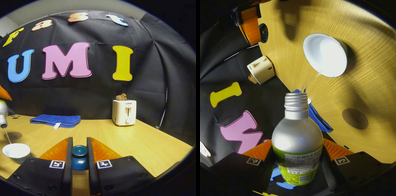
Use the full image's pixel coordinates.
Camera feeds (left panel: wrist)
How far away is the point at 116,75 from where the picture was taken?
61.0 centimetres

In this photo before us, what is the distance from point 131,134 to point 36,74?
0.786 m

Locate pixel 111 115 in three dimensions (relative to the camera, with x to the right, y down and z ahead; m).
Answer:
(0.116, 0.156, 0.680)

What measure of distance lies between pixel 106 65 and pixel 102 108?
14.37 inches

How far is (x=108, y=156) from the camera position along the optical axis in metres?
0.080

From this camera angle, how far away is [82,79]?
60.1 cm

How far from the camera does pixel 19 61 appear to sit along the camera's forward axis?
1.558 feet

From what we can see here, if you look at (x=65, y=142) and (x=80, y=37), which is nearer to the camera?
(x=65, y=142)

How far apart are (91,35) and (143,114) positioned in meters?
0.820

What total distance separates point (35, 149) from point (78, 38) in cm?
82.0

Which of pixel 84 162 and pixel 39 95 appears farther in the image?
pixel 39 95

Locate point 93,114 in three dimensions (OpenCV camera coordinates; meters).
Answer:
(-0.028, 0.143, 0.672)

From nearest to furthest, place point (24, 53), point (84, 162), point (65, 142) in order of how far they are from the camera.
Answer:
point (84, 162)
point (65, 142)
point (24, 53)

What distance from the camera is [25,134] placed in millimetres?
274

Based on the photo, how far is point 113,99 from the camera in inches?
26.02

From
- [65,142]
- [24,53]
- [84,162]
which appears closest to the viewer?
[84,162]

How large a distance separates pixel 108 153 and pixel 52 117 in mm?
619

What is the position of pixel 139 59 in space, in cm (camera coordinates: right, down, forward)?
(35.0, -33.6, 58.3)

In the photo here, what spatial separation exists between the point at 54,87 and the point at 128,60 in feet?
1.997

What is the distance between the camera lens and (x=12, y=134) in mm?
225

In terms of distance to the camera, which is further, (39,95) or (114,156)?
(39,95)

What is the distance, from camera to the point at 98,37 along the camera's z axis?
1.755ft

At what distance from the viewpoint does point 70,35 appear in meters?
0.511
